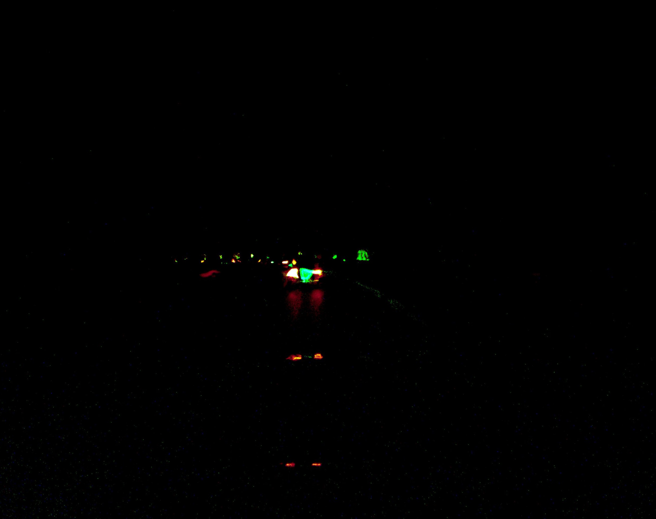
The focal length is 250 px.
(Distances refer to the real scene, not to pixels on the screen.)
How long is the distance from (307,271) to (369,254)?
1677cm

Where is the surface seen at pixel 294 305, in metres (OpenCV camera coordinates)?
(-1.23, 1.54, 8.03)

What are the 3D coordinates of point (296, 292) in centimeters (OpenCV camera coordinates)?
(-169, 160, 1170)

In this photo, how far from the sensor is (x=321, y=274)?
40.7 ft

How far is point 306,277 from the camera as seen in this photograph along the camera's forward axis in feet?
40.4

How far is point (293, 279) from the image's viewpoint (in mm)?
12238

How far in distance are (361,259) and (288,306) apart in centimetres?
2057

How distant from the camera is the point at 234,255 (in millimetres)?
72478

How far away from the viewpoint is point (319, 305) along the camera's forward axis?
8156mm

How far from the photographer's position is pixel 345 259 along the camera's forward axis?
31052 mm

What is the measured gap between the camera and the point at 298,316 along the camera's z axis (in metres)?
6.88

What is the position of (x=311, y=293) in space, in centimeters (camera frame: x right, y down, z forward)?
(-95, 159, 1118)

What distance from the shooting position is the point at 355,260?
92.2ft

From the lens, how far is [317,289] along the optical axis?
40.2ft
